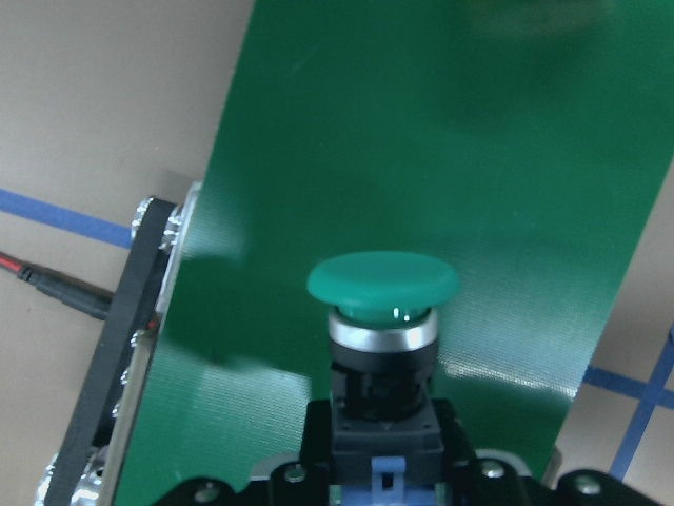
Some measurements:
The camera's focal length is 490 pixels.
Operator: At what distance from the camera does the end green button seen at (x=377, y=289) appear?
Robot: 123 mm
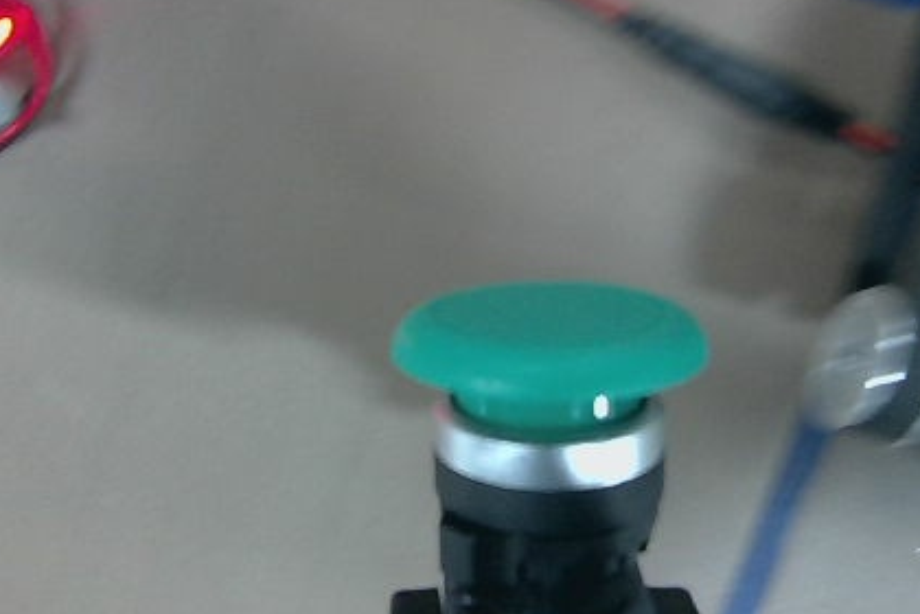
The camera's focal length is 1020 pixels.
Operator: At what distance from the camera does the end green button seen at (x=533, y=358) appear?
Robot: 124 mm
